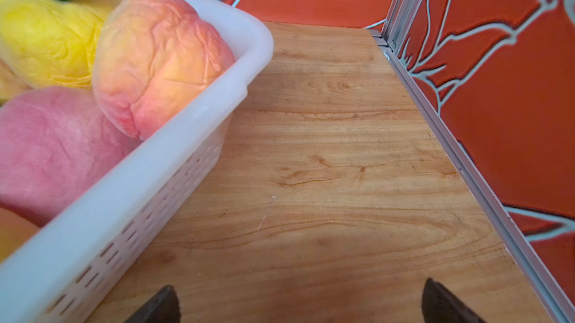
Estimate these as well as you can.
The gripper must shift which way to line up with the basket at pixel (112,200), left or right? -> Looks like left.
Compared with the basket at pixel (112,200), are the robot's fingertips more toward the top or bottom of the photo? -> The robot's fingertips are nearer the bottom of the photo than the basket at pixel (112,200).
